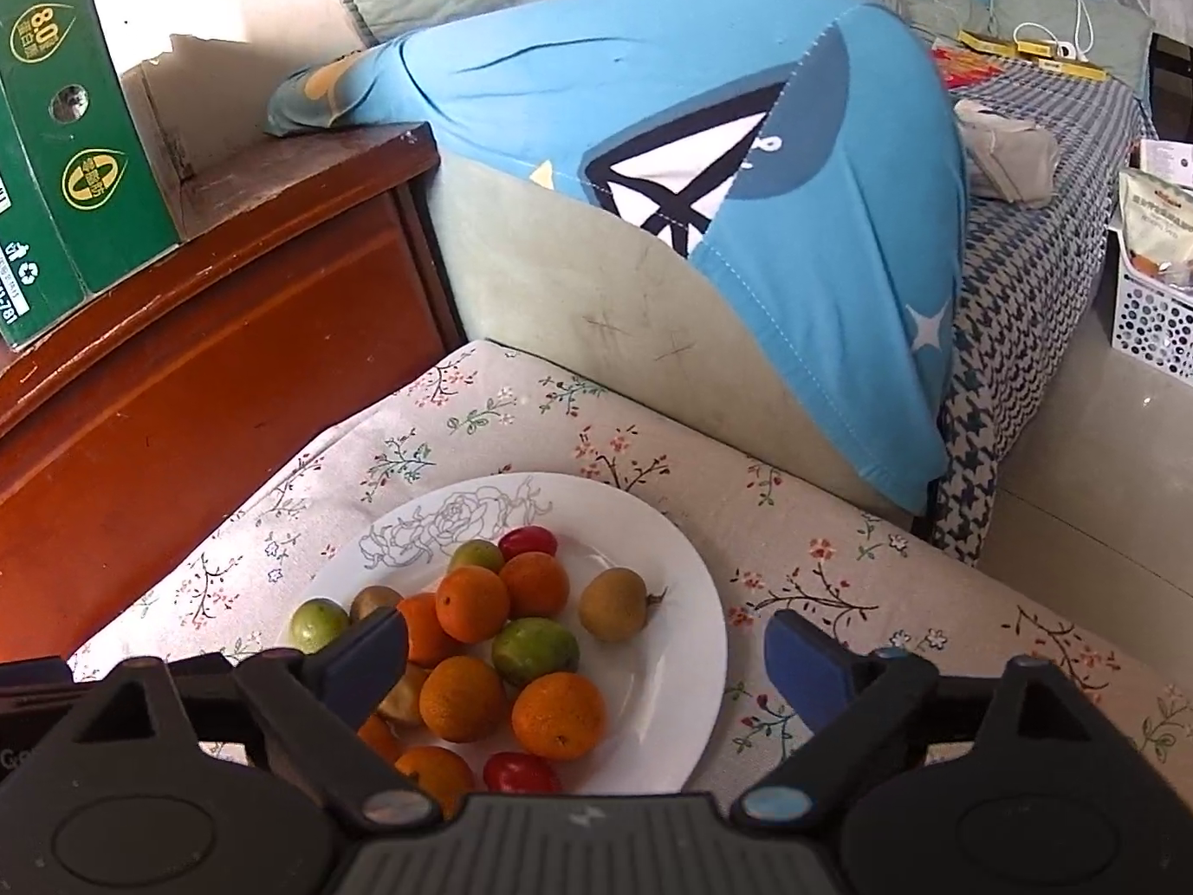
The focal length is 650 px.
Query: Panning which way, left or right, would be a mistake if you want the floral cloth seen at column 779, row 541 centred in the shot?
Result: Left.
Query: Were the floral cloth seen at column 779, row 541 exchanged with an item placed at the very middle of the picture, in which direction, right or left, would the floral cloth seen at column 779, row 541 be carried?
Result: Left.
